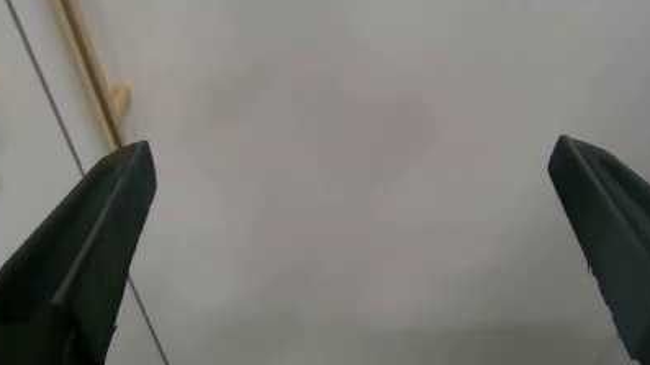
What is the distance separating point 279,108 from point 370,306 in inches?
8.16

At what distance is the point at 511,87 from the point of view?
27.6 cm

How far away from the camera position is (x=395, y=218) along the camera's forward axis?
0.35 metres

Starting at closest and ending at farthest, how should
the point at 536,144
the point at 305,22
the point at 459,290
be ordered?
the point at 305,22 < the point at 536,144 < the point at 459,290

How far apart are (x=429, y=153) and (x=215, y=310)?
0.22m

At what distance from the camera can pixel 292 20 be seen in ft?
0.80

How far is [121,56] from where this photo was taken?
0.832 ft

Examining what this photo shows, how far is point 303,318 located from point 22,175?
0.23m

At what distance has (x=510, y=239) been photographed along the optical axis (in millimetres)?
366

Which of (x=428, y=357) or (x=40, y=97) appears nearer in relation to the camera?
(x=40, y=97)

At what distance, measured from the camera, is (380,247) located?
0.37 m

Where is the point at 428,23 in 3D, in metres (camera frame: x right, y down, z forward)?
(0.048, -0.074, 0.248)

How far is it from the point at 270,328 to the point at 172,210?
157mm

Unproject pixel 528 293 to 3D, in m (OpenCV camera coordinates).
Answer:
(0.159, 0.087, 0.416)

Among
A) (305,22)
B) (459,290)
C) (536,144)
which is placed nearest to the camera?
(305,22)

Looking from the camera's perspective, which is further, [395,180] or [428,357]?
[428,357]

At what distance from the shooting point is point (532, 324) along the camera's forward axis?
452 mm

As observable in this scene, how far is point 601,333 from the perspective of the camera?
46.6 cm

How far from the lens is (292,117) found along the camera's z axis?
0.933ft

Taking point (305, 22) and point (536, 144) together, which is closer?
point (305, 22)

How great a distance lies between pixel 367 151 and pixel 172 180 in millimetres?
117

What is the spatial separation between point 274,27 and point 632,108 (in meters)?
0.20

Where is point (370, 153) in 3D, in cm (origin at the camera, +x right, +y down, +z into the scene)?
(2.6, -1.7, 30.5)
